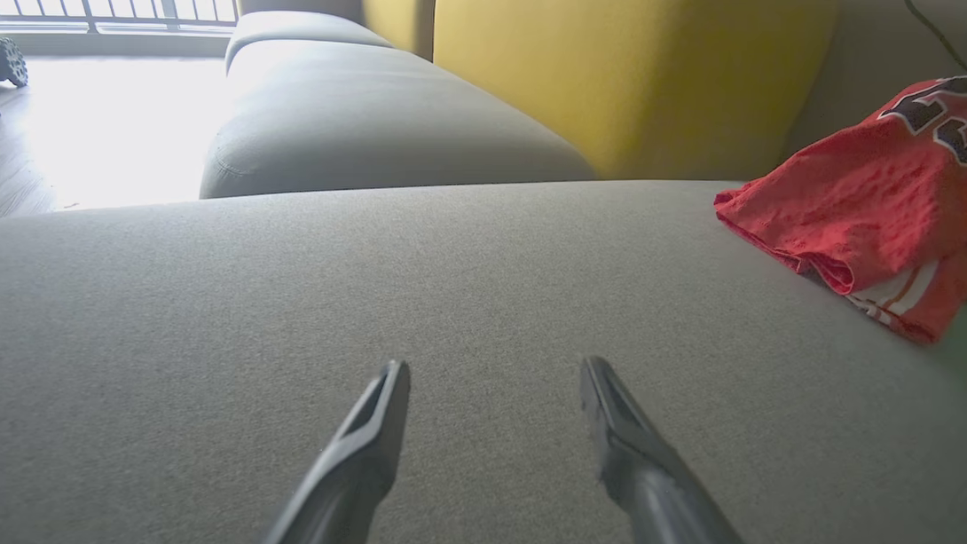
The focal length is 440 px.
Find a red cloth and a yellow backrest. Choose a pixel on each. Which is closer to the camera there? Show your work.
Red cloth: pixel (896, 206), depth ~ 31.8 cm
Yellow backrest: pixel (411, 37), depth ~ 152.8 cm
Comparison: 31.8 < 152.8
Closer: red cloth
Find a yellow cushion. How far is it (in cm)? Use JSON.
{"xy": [667, 79], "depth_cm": 62.8}
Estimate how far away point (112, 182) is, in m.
1.22
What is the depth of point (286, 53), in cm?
101.1
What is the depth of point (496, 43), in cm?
100.3
